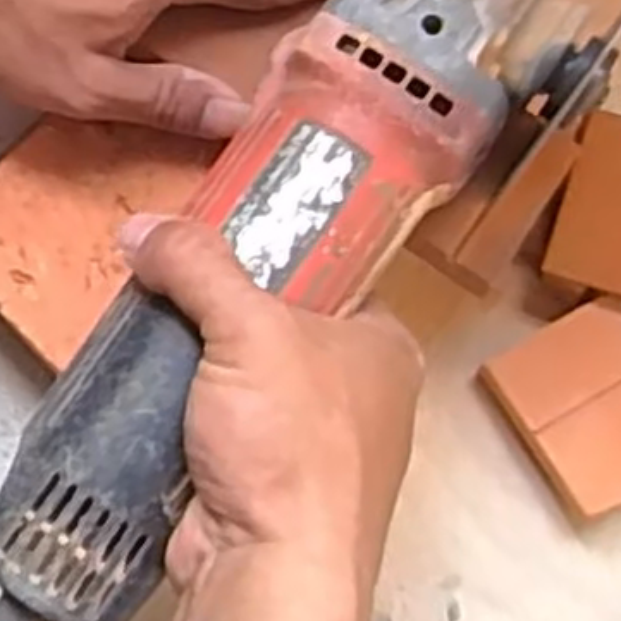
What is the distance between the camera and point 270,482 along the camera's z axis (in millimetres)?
299

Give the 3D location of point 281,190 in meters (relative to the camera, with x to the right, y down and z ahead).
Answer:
(-0.008, -0.034, 0.338)

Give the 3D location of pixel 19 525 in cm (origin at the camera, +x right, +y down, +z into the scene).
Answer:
(-7.9, 5.8, 32.2)

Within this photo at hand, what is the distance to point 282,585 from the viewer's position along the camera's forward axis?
0.291 m

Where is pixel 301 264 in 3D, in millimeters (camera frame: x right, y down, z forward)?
(-3, -13, 335)

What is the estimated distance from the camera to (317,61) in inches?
13.67

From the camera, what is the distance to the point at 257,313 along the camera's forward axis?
30.8cm

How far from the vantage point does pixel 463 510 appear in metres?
0.459

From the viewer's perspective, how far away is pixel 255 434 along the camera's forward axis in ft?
0.983

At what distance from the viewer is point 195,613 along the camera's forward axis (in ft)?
1.002

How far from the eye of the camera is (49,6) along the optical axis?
0.368 metres

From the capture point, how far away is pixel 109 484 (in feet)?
1.053

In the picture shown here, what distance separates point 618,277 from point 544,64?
0.362 feet

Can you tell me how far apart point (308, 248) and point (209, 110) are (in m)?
0.091

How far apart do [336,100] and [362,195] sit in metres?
0.029
